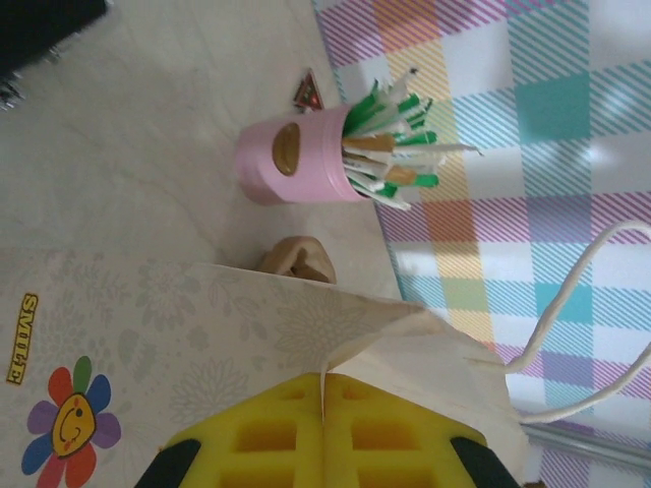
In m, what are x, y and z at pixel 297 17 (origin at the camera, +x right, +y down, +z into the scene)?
(-0.032, -0.327, 0.569)

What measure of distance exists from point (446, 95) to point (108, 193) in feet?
1.60

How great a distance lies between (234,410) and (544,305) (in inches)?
31.13

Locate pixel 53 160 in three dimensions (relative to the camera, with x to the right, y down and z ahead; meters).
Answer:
(-0.221, -0.071, 0.328)

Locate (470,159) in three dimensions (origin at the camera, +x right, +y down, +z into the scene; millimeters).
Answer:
(243, -139, 643)

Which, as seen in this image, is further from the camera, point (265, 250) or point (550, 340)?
point (550, 340)

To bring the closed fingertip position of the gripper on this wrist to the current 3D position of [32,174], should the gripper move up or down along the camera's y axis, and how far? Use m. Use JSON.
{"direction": "up", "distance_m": 0.092}

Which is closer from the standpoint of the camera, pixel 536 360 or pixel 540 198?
pixel 540 198

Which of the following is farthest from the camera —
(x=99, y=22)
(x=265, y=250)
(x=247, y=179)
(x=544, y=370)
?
(x=544, y=370)

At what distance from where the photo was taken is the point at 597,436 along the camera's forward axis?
2.782 feet

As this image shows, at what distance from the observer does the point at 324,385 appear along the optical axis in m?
0.08

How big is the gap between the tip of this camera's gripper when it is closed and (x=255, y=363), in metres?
0.04

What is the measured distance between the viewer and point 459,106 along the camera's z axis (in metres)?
0.60

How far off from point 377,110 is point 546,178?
368mm

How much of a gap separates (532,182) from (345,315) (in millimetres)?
596

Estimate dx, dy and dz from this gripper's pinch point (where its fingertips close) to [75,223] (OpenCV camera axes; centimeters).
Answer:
(-21.2, -5.4, 25.1)

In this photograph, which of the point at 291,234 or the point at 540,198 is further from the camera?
the point at 540,198

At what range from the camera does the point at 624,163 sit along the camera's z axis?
1.756ft

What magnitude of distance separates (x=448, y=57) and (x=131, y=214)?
477 mm

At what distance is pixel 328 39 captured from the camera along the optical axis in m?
0.64

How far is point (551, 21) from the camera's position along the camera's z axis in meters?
0.49

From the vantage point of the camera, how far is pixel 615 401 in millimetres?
773

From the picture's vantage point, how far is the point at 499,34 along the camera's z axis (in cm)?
52.3

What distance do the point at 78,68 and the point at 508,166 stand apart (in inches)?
22.58

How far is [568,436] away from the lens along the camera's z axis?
2.859ft

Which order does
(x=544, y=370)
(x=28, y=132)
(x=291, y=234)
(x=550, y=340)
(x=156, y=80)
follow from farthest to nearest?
(x=544, y=370) → (x=550, y=340) → (x=291, y=234) → (x=156, y=80) → (x=28, y=132)

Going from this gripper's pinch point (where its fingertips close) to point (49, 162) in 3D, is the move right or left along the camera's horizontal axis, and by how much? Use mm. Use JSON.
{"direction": "left", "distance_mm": 224}
